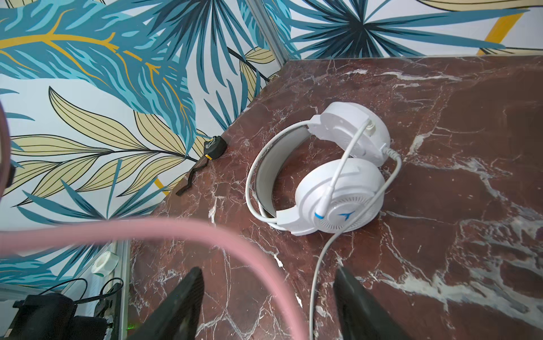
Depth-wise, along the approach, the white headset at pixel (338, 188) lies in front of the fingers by 9.2 cm.
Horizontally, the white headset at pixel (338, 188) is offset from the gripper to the right.
